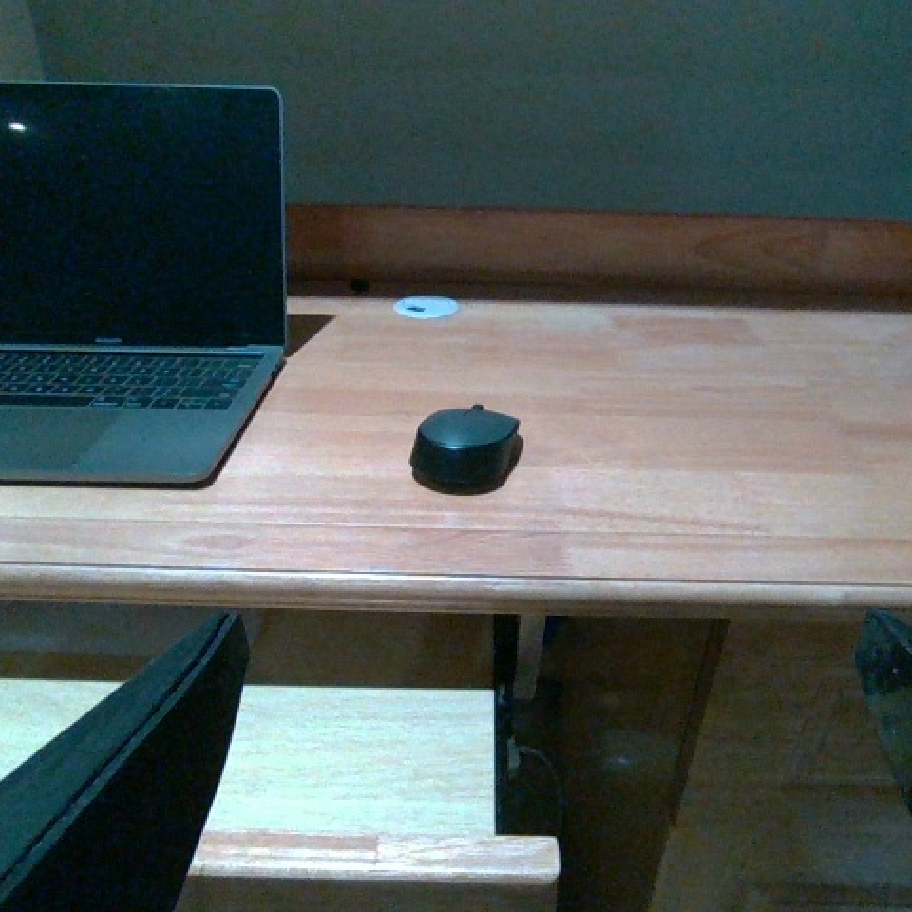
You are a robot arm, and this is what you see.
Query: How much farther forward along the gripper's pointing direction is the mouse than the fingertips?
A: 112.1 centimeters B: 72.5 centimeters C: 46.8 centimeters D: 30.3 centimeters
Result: D
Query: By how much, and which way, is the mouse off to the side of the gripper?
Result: Left by 1.3 centimeters
